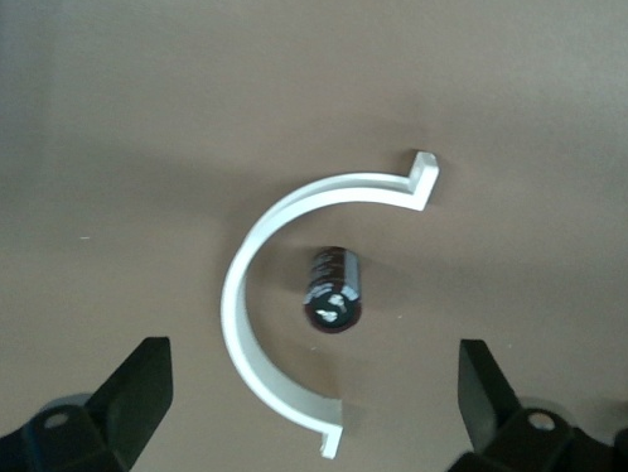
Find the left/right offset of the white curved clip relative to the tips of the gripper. 0.4 inches left.
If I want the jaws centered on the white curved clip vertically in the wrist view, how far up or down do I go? 3.5 inches down.
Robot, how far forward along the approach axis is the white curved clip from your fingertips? 5.0 inches.
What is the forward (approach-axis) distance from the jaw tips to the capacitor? 3.0 inches.
